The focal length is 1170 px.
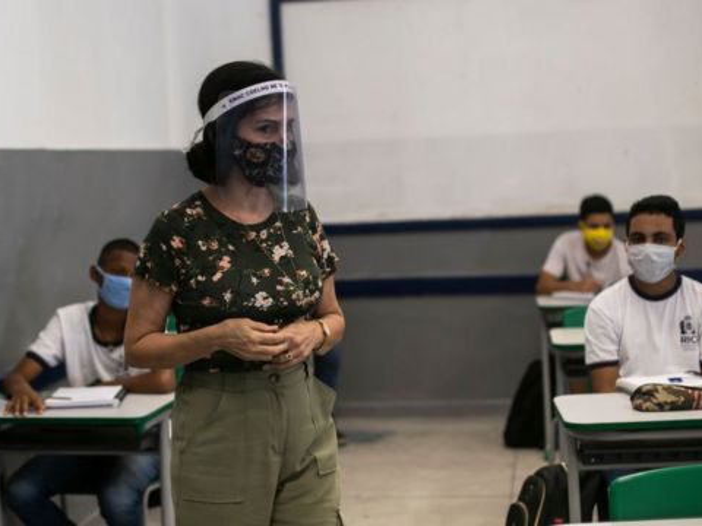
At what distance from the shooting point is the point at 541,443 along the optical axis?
19.4ft

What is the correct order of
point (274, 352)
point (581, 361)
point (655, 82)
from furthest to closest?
point (655, 82), point (581, 361), point (274, 352)

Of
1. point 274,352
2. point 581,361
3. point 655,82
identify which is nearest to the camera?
point 274,352

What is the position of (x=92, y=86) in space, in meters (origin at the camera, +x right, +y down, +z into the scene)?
(-1.12, -0.76, 5.03)

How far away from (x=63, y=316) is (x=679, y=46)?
4.02 meters

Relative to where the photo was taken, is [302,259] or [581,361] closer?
[302,259]

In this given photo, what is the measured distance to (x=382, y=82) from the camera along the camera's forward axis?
269 inches

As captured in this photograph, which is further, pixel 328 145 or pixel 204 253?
pixel 328 145

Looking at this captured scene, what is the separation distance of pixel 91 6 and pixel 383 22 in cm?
219

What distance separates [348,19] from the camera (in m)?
6.82

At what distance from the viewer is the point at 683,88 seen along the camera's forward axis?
21.7ft

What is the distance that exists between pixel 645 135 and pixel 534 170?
2.11 feet

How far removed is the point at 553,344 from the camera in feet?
15.4

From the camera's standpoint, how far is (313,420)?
2251mm

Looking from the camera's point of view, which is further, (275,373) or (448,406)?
(448,406)

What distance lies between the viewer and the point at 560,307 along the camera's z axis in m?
5.67

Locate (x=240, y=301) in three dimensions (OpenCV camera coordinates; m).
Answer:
(-0.21, 0.07, 2.19)

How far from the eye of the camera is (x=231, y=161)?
7.39 ft

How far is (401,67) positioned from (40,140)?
284 centimetres

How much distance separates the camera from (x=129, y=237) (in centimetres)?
545

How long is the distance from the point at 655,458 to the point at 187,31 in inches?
166

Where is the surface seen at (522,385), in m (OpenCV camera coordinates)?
(0.88, 0.62, 6.01)

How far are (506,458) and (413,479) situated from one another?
585 millimetres
